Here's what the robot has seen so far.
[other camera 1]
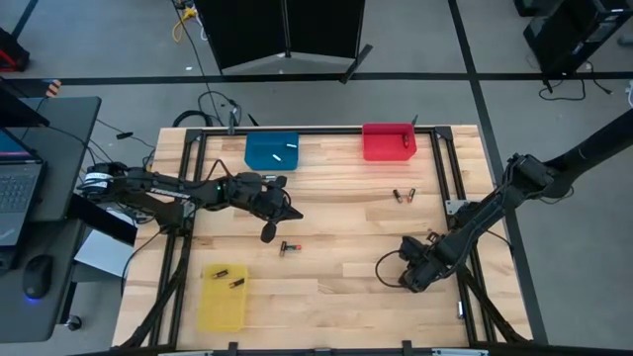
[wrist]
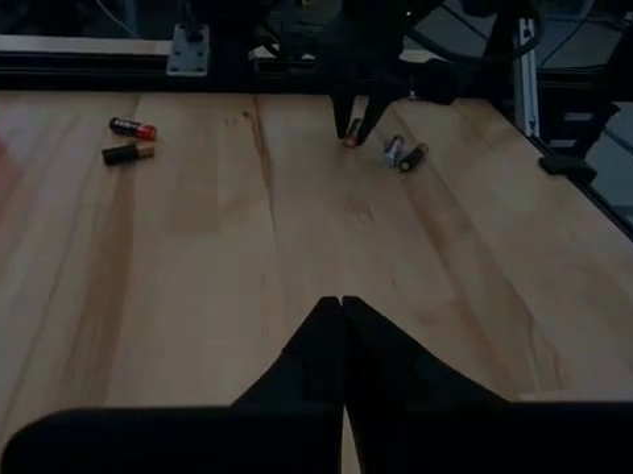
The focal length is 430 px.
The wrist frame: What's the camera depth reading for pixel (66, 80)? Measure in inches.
~20.0in
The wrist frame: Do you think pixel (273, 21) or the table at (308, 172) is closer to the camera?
The table at (308, 172)
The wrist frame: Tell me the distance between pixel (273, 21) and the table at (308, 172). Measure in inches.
~8.5in
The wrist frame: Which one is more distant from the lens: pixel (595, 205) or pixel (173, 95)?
Pixel (173, 95)
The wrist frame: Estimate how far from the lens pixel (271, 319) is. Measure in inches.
~11.7in
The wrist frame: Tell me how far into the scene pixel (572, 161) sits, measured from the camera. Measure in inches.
~19.4in
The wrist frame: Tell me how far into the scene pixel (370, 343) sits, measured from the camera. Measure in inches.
~3.1in
